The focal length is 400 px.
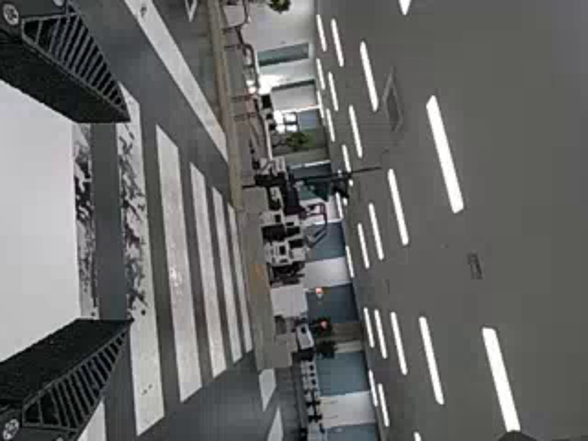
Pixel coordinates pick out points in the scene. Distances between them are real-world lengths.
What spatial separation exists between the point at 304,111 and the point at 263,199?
7631 mm

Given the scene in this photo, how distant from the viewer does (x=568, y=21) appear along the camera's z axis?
7.466 ft

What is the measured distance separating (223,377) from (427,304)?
3.20 m

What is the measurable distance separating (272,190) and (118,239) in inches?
279.47

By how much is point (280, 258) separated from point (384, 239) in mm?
2537

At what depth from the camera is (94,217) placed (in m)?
2.09

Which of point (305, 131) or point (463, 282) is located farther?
point (305, 131)

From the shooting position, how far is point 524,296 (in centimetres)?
317.7

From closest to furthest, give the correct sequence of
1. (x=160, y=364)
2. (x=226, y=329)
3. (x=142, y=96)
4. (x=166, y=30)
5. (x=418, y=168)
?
(x=160, y=364) → (x=142, y=96) → (x=166, y=30) → (x=226, y=329) → (x=418, y=168)

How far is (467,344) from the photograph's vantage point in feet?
14.92

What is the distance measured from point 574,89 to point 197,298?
10.573 feet

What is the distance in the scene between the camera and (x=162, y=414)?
8.389 ft

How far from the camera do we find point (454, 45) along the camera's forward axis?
371.0cm

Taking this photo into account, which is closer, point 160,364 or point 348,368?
point 160,364

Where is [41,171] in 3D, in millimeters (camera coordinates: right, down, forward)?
(-360, -70, 544)

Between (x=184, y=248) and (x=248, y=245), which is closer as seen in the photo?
(x=184, y=248)

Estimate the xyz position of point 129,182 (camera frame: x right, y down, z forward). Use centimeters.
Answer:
(-110.8, -25.5, 261.9)

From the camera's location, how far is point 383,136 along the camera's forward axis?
6.82 meters

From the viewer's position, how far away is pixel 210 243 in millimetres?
4579

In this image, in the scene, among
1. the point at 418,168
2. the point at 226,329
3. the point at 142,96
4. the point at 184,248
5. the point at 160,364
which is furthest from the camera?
the point at 418,168

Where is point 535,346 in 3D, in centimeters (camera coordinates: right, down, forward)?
(183.0, 95.7, 312.7)

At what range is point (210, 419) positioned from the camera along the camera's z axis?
3.54 metres

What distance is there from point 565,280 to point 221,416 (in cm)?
314.0
